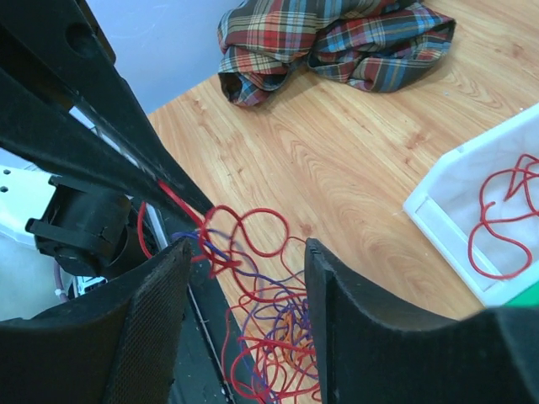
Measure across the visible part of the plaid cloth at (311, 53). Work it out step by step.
Real size ≈ 28.4 cm
Edge pixels: (223, 53), (445, 53)
Size in the image = 445 - 223 = 222 px
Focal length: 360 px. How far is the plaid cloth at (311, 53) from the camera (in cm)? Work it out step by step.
Depth = focal length · real size / size in the image = 360 · 28.4 / 222 = 46.1 cm
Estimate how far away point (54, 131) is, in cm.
10.6
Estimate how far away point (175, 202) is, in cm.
13.8
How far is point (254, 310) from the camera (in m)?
0.370
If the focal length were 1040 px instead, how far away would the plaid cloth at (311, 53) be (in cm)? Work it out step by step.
Depth = focal length · real size / size in the image = 1040 · 28.4 / 222 = 133.0 cm
